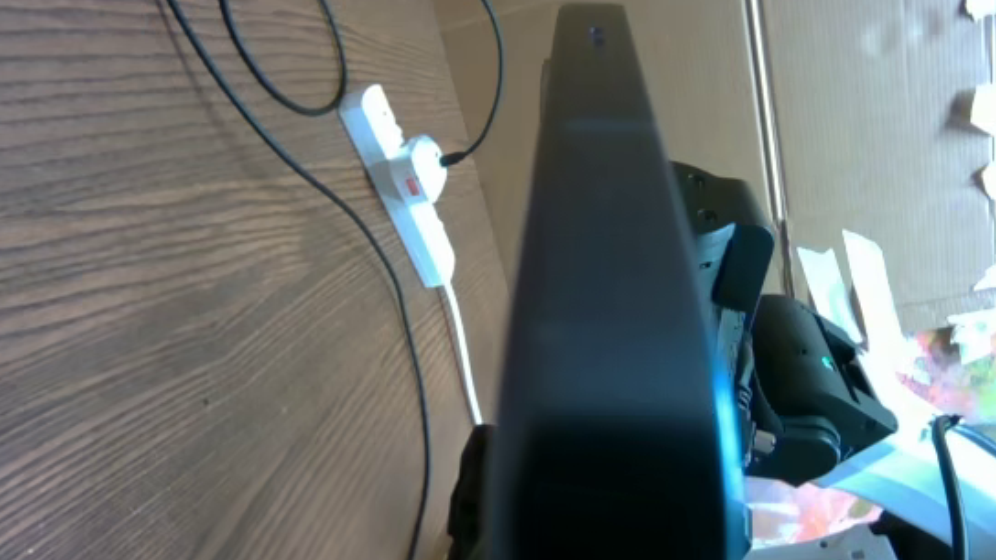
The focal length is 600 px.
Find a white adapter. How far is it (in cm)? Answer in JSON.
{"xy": [407, 171], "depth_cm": 53.1}
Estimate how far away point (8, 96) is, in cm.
23.5
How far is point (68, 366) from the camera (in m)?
0.238
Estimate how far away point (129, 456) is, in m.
0.257
